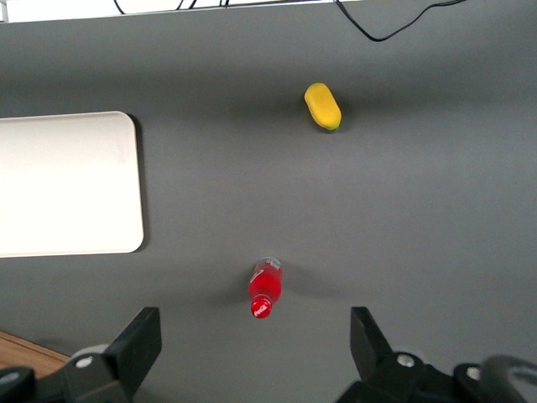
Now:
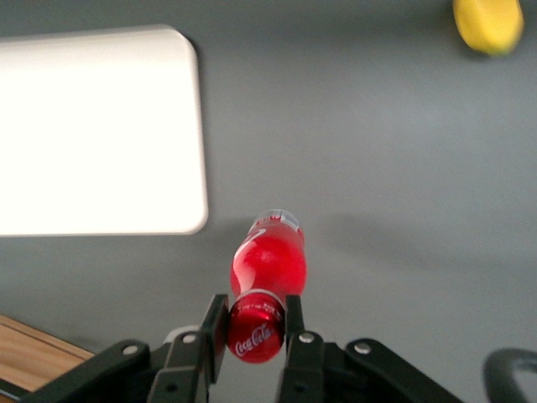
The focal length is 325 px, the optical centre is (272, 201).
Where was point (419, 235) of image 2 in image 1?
[296, 251]
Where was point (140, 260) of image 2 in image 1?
[95, 275]
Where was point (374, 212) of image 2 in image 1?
[264, 236]
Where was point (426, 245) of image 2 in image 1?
[301, 258]
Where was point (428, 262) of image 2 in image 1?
[304, 271]
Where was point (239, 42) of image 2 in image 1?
[166, 119]
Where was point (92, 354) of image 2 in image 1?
[55, 353]
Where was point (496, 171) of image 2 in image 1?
[344, 206]
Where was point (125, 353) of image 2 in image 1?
on the gripper
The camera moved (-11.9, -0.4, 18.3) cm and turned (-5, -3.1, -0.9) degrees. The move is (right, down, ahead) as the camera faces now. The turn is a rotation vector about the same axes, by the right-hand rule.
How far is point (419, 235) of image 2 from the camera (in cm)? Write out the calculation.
In image 1: (296, 251)
Lens distortion: small
With the camera's turn undone = (296, 251) rotated by (5, 3.1, 0.9) degrees = (313, 223)
Disparity in x = 313 - 419 = -106 px
Pixels from centre = 313 - 272 = 41 px
Depth = (focal length * move right - pixels from centre * move ahead) / disparity = (325 * (-11.9) - 41 * 18.3) / (-106) = (-3867.5 - 750.3) / (-106) = -4617.8 / (-106) = 43.6 cm
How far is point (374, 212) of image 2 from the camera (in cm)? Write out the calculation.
In image 1: (264, 236)
Lens distortion: small
With the camera's turn undone = (264, 236) rotated by (5, 3.1, 0.9) degrees = (281, 208)
Disparity in x = 281 - 374 = -93 px
Pixels from centre = 281 - 272 = 9 px
Depth = (focal length * move right - pixels from centre * move ahead) / disparity = (325 * (-11.9) - 9 * 18.3) / (-93) = (-3867.5 - 164.7) / (-93) = -4032.2 / (-93) = 43.4 cm
